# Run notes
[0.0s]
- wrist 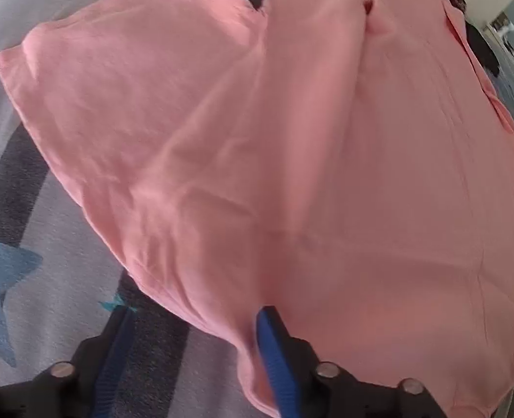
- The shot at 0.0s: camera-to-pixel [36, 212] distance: 158 mm.
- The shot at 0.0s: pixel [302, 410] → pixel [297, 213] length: 105 mm.
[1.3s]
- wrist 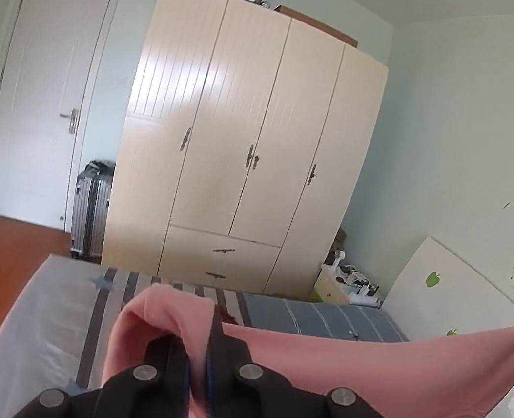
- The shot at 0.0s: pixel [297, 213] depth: 156 mm.
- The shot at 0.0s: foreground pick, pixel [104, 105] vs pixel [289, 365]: Pixel [289, 365].
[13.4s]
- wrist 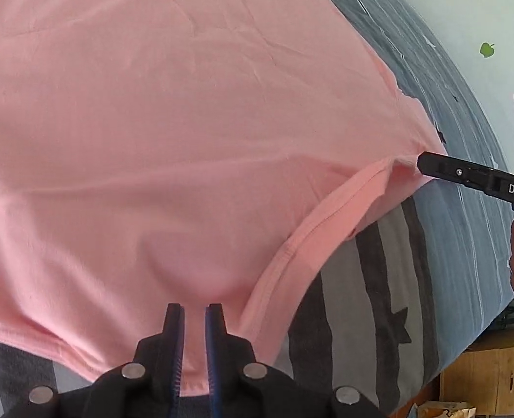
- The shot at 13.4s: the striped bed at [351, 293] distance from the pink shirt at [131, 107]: 236 mm.
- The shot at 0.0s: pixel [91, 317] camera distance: 148 mm.
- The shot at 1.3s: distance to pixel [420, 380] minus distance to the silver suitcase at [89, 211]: -1643 mm.
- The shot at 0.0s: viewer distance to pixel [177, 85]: 173 mm.
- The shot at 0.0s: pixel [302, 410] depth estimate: 63 mm.
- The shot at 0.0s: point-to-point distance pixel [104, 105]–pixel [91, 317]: 131 mm.
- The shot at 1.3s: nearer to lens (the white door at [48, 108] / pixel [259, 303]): Pixel [259, 303].
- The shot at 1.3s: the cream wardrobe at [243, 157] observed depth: 1789 mm.
